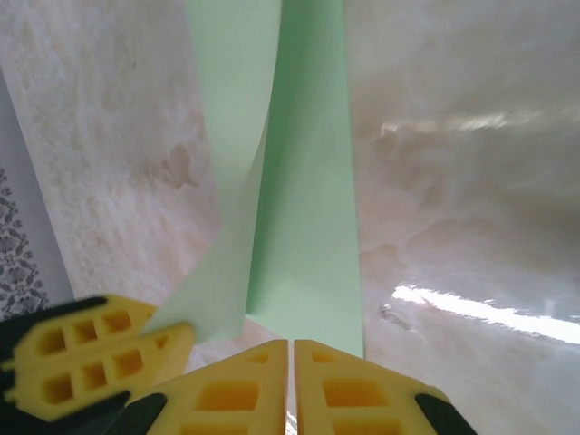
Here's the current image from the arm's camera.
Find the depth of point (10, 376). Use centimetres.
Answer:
12.2 cm
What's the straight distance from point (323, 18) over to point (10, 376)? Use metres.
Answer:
0.166 m
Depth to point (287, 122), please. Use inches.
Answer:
6.0 in
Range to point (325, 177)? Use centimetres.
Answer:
14.6 cm
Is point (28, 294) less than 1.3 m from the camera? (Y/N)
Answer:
Y
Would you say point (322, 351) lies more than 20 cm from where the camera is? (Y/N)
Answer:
N
